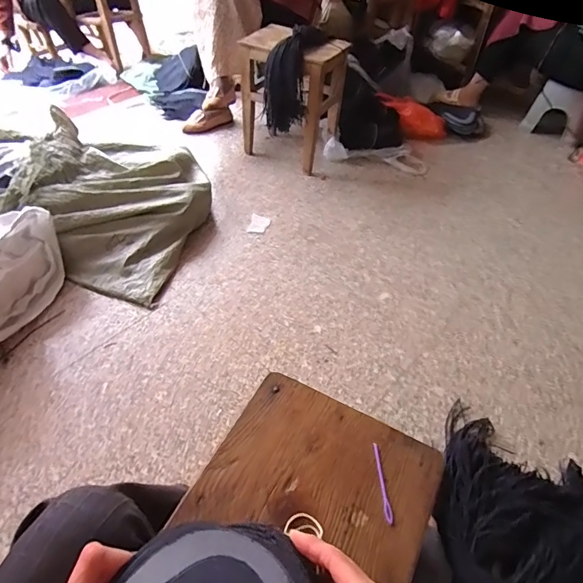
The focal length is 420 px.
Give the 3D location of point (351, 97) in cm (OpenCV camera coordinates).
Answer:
(24.3, -78.8, 169.0)

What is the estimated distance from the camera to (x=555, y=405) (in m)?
1.000

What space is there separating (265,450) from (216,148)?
1.530 metres

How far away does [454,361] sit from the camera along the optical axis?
41.93 inches

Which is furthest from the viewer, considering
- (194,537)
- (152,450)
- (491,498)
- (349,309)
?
(349,309)

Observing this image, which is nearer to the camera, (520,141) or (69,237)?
(69,237)

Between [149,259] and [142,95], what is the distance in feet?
3.861

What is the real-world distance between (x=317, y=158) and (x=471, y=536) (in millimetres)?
1372

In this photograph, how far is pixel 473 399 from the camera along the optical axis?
3.282 ft

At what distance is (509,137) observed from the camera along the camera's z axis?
1842 mm

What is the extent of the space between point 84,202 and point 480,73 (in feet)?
5.809

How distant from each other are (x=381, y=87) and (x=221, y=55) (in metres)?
0.679

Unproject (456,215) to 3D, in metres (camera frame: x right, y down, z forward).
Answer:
(0.582, -0.267, 1.475)

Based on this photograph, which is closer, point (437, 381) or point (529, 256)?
point (437, 381)

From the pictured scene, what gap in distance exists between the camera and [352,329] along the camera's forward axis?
3.688 feet

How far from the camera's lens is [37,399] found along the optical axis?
955 mm

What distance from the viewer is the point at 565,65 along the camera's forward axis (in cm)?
167.3

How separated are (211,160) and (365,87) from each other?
2.295ft

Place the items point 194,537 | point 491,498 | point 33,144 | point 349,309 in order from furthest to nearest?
1. point 33,144
2. point 349,309
3. point 491,498
4. point 194,537

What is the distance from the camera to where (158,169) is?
1.342 m

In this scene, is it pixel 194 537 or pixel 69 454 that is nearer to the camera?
pixel 194 537

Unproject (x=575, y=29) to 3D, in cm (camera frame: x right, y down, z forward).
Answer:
(107.7, -99.4, 158.3)

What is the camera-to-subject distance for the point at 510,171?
1.631m
